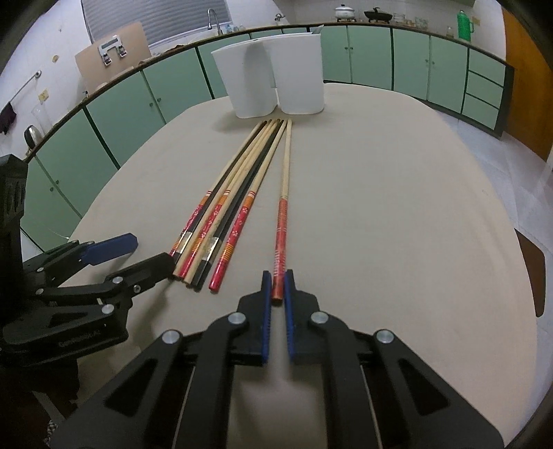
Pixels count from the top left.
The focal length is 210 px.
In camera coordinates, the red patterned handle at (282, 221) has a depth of 6 in.
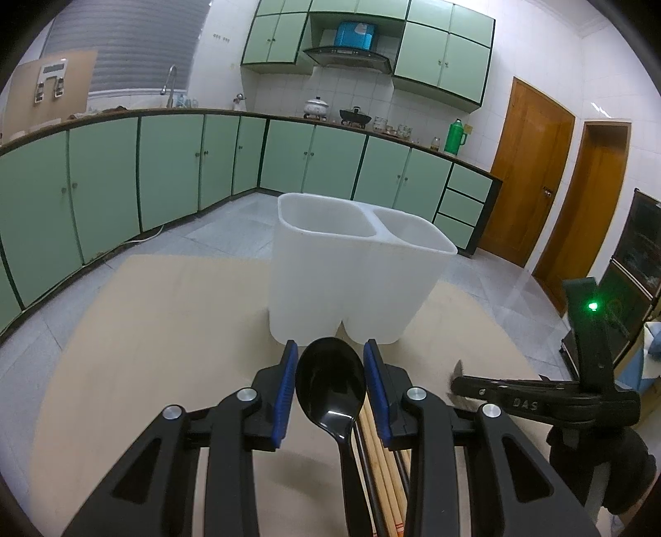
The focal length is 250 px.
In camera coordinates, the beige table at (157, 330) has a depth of 8 in.
